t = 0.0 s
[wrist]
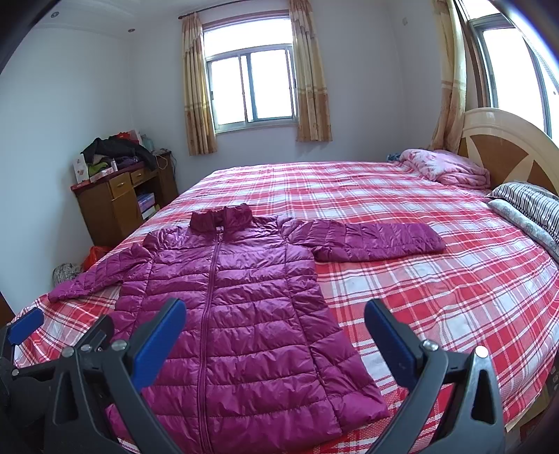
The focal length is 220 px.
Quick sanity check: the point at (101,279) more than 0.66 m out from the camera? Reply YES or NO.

NO.

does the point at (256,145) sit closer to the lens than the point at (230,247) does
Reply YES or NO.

NO.

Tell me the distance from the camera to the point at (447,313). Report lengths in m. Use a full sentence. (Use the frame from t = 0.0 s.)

The estimated depth of the point at (447,313) from the camera is 0.259 m.

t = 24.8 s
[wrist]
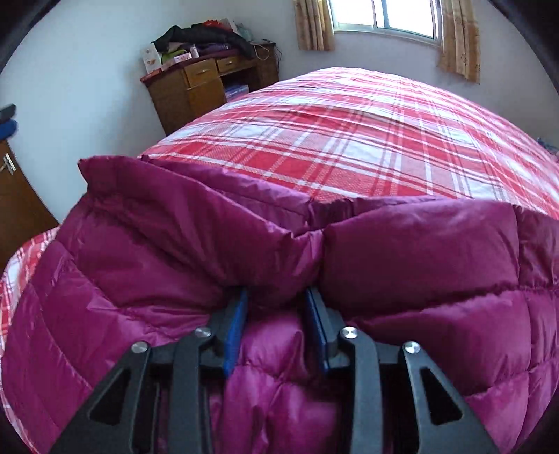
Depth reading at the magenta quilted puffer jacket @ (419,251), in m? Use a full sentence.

In camera coordinates, the magenta quilted puffer jacket @ (419,251) has a depth of 0.089 m.

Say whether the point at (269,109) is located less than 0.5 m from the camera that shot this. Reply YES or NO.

YES.

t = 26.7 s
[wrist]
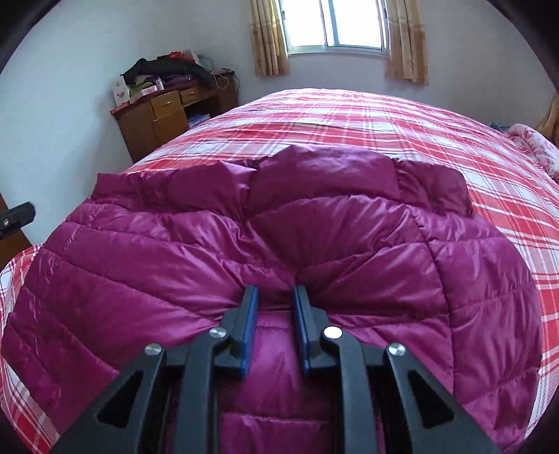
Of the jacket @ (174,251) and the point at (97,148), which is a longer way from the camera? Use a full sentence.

Comparing how far the jacket @ (174,251) and the point at (97,148) are from the camera, the farther is the point at (97,148).

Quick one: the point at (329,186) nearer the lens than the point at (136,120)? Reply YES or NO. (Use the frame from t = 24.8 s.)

YES.

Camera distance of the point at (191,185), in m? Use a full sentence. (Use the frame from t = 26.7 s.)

In camera coordinates, the point at (191,185) has a depth of 0.176 m.

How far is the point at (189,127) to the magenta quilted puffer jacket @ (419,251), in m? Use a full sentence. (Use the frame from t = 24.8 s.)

The distance of the point at (189,127) from the magenta quilted puffer jacket @ (419,251) is about 0.409 m.

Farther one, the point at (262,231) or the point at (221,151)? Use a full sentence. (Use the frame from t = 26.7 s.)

Comparing the point at (262,231) with the point at (221,151), the object at greater depth is the point at (221,151).

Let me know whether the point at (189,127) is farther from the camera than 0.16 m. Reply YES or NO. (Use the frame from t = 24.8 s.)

YES.

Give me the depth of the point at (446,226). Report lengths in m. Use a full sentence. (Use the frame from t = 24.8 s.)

The camera is separated from the point at (446,226) by 0.087 m.

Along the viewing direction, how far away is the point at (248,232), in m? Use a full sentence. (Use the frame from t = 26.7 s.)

The point at (248,232) appears at a camera distance of 0.150 m.

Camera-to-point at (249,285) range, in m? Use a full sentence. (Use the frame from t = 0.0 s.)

The depth of the point at (249,285) is 0.382 m.

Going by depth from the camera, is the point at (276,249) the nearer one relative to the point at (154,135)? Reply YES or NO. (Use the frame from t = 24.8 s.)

YES.

